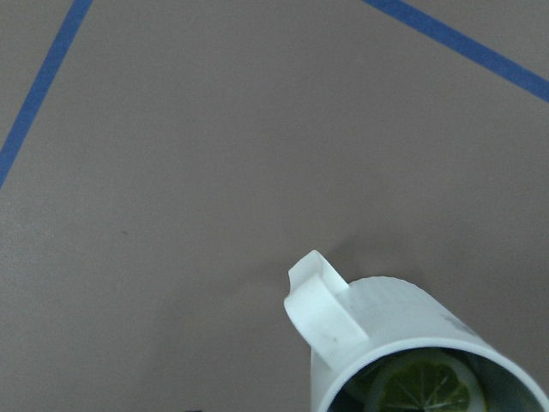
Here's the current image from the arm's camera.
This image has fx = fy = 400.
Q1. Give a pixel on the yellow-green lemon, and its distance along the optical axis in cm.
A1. 421,386, 18 centimeters

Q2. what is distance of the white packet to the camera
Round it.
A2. no white packet visible

